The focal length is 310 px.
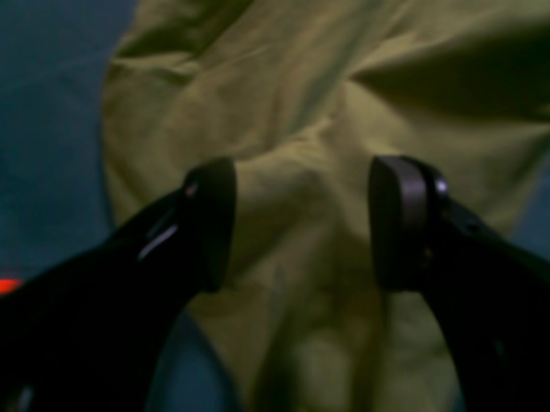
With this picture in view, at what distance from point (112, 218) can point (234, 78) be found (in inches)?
4.65

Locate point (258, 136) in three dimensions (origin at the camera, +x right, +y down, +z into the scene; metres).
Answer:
(-0.010, -0.043, 0.196)

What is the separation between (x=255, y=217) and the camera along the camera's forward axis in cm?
17.6

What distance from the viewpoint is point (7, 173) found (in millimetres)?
229

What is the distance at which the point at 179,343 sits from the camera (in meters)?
0.195

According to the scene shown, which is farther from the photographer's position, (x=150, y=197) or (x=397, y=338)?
(x=150, y=197)

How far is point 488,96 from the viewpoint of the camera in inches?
6.75

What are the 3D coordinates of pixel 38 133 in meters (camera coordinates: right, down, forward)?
(-0.156, -0.049, 0.228)

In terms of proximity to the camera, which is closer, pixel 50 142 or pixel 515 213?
pixel 515 213

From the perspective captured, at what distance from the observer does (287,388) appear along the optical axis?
178mm

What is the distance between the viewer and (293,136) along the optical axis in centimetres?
18.9

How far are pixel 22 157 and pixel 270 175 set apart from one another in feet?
0.572

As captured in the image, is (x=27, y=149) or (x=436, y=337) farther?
(x=27, y=149)

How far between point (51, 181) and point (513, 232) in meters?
0.290

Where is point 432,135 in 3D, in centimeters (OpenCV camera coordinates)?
(9.5, -4.3, 17.7)

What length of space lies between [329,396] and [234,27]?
0.234 metres

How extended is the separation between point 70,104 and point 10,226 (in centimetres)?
8.9

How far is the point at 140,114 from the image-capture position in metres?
0.212

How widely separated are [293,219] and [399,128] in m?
0.082

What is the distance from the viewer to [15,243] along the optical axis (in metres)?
0.222

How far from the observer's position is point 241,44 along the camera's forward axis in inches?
8.10
